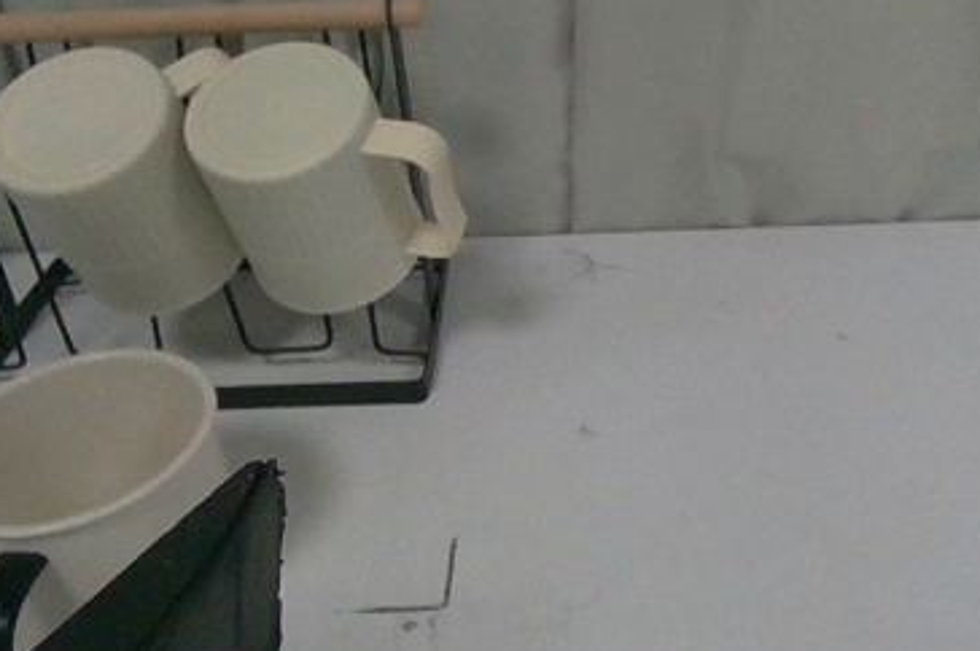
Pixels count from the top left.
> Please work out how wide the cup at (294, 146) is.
About 85 millimetres.
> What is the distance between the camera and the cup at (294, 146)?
About 416 millimetres.
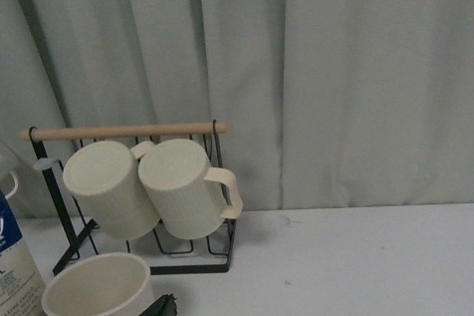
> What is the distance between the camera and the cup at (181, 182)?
About 412 millimetres.
